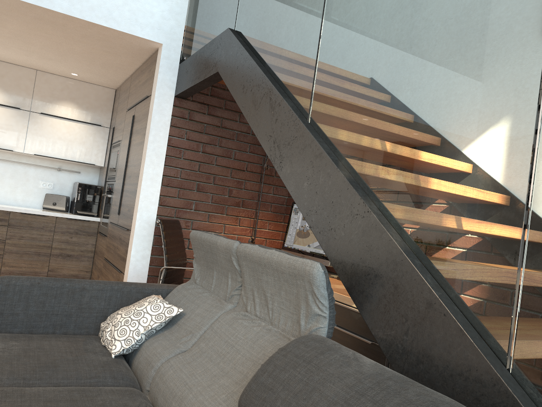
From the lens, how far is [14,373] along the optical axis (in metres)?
1.73

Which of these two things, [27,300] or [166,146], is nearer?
[27,300]

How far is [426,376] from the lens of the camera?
1257 millimetres

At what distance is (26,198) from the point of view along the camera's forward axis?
5540 millimetres

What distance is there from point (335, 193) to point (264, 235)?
2.65 metres

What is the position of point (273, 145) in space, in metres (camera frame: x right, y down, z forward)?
(0.01, -0.27, 2.22)

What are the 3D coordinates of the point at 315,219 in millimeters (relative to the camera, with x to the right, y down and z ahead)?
(172, 61, 1826)

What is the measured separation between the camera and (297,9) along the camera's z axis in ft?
7.52

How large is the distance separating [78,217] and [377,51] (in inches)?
174

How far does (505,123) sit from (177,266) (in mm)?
2866

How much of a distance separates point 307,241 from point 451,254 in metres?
2.42

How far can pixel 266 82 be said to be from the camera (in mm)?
2383

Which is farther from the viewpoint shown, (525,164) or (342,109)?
(342,109)

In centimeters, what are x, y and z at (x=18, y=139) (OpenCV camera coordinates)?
(-280, -71, 520)

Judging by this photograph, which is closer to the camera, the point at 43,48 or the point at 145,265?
the point at 145,265

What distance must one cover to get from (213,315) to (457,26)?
146 centimetres

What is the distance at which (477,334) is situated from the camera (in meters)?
1.18

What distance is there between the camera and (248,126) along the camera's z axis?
13.9 ft

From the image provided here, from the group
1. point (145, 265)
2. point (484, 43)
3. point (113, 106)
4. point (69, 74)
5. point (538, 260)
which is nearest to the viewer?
point (538, 260)

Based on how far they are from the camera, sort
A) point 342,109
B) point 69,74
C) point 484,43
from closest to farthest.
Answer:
1. point 484,43
2. point 342,109
3. point 69,74

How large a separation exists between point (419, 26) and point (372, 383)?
3.65 ft

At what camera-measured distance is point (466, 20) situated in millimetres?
1366

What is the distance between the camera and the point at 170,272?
3.51 meters
